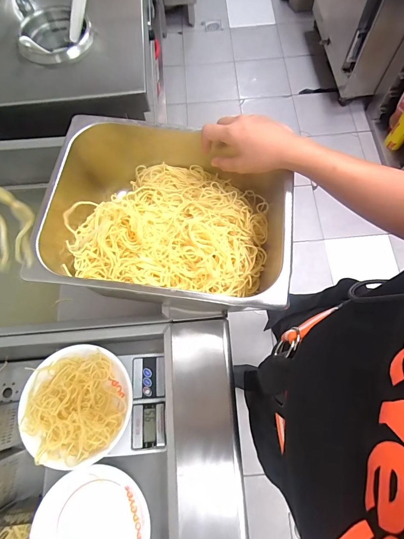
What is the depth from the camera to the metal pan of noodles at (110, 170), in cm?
44.9
